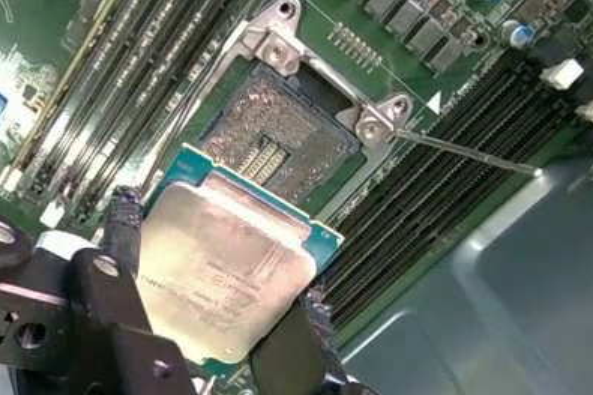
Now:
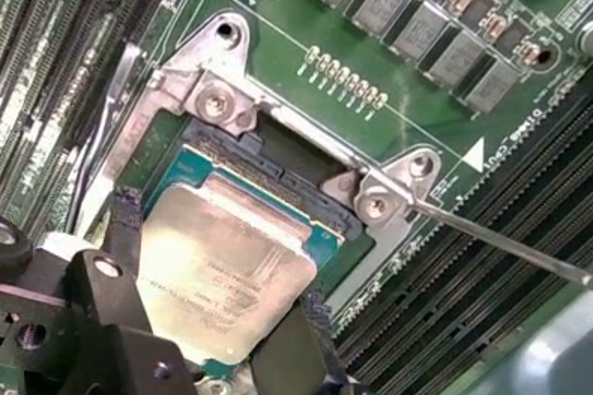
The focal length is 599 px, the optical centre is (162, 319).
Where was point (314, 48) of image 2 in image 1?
[339, 23]
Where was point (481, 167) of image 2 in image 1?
[438, 111]
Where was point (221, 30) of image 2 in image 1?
[283, 7]
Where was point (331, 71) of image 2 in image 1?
[348, 39]
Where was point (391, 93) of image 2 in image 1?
[384, 57]
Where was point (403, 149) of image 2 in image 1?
[389, 94]
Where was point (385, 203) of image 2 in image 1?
[375, 129]
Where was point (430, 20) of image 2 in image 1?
[411, 10]
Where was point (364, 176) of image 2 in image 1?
[363, 109]
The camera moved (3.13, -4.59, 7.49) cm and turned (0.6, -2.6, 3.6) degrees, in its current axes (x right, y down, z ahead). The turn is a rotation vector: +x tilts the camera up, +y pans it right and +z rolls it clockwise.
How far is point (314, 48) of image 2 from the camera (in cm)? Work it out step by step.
In image 1: (339, 23)
Lens distortion: small
Without the rotation = (339, 23) rotated by (-0.6, 2.6, -3.6) degrees = (349, 15)
Shift in x = 349 − 314 = 35 px
Pixels from centre = 349 − 162 = 187 px
Depth = (focal length × move right − pixels from centre × move ahead) ÷ shift = (599 × 3.13 − 187 × 7.49) ÷ 35 = (1874.87 − 1400.63) ÷ 35 = 474.24 ÷ 35 = 13.5 cm
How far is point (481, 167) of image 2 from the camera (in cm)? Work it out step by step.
In image 1: (438, 111)
Lens distortion: small
Without the rotation = (438, 111) rotated by (-0.6, 2.6, -3.6) degrees = (457, 95)
Shift in y = 95 − 167 = -72 px
Pixels from centre = 95 − 319 = -224 px
Depth = (focal length × move down − pixels from centre × move ahead) ÷ shift = (599 × (-4.59) − (-224) × 7.49) ÷ (-72) = (-2749.41 − (-1677.76)) ÷ (-72) = -1071.65 ÷ (-72) = 14.9 cm
